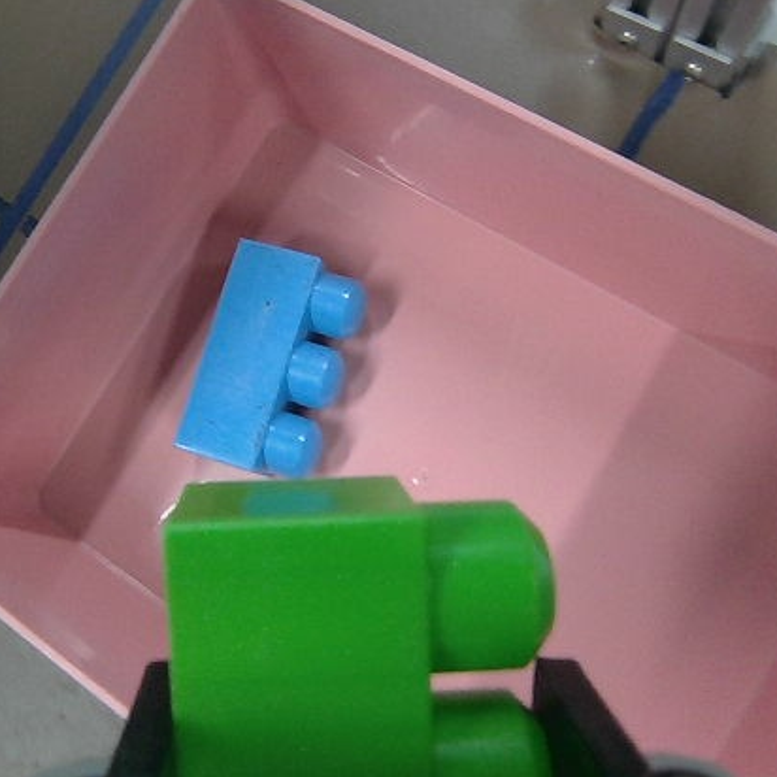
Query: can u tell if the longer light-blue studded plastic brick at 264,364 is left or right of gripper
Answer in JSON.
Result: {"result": "left"}
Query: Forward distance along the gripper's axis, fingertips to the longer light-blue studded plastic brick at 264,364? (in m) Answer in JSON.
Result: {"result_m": 0.214}
